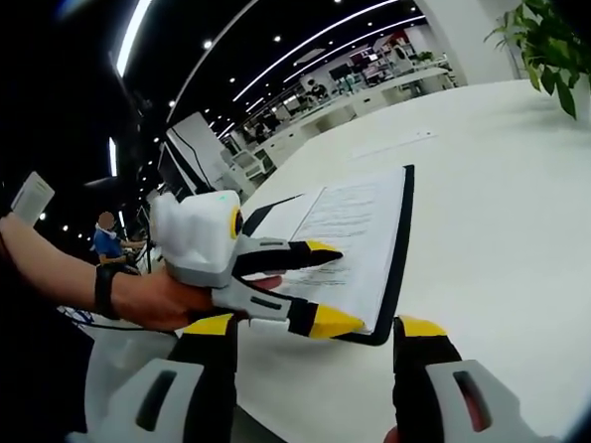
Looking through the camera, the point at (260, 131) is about 5.098 metres away.
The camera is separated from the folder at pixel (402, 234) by 0.234 metres.
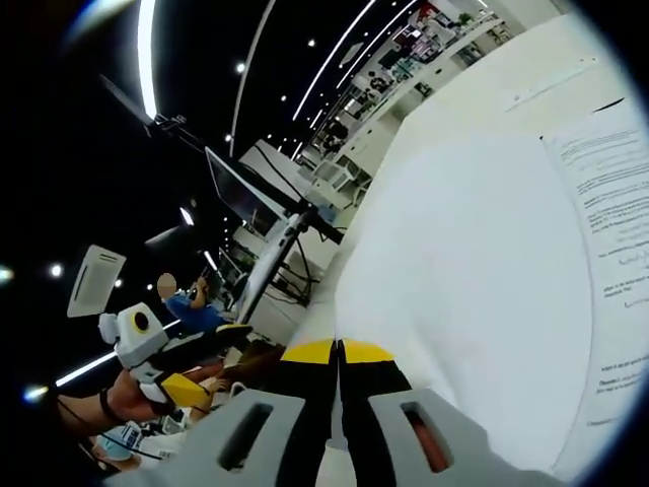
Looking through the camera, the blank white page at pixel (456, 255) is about 0.187 metres away.
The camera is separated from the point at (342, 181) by 3.110 metres.
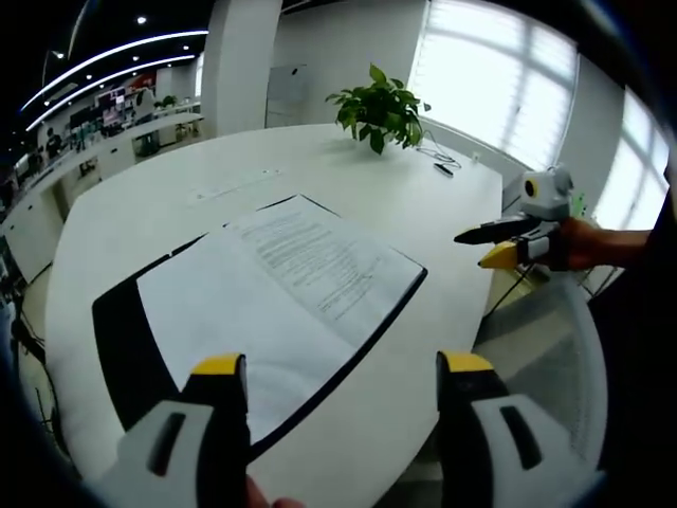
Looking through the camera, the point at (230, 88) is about 1.856 metres away.
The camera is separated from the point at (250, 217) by 0.387 metres.
